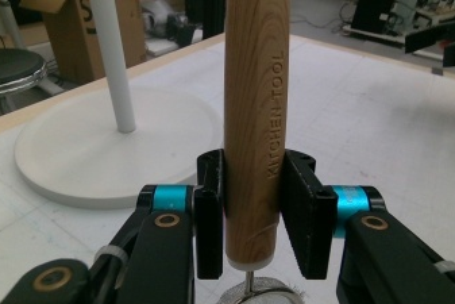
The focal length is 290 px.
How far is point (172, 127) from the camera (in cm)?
32.2
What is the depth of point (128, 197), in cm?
23.9
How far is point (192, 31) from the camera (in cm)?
234.9
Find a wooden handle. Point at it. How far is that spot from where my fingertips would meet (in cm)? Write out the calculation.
Where the fingertips would meet: pixel (250, 181), depth ~ 11.4 cm
Wooden handle: pixel (255, 16), depth ~ 8.3 cm
Ahead = object depth - fingertip depth = 8.3 - 11.4 = -3.1 cm
Right of the fingertips ~ -0.1 cm
Down from the fingertips ~ -4.9 cm
Distance = sqrt(ahead**2 + right**2 + down**2) = sqrt((-3.1)**2 + (-0.1)**2 + (-4.9)**2) = 5.8 cm
